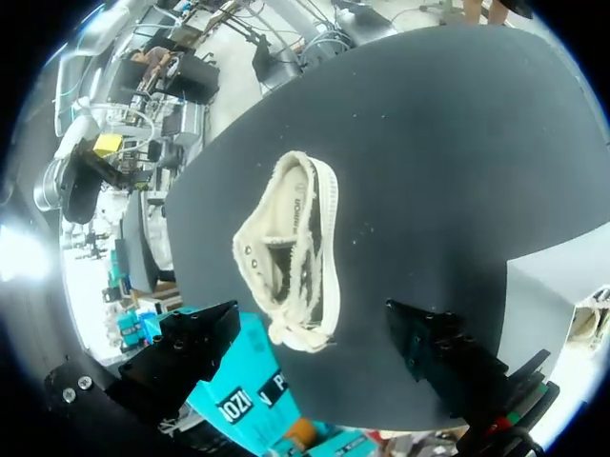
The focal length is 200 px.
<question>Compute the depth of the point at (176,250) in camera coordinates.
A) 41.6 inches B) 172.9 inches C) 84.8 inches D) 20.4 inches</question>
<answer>D</answer>
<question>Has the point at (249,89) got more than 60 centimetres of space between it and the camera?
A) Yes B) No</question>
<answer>A</answer>
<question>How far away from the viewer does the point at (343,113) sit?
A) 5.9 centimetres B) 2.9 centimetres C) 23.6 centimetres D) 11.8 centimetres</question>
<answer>C</answer>
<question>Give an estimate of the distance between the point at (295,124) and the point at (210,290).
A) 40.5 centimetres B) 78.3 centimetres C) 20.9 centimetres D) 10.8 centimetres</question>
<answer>A</answer>
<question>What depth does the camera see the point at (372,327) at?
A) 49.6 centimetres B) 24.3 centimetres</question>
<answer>B</answer>
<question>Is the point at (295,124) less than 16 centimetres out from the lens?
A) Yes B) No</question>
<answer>B</answer>
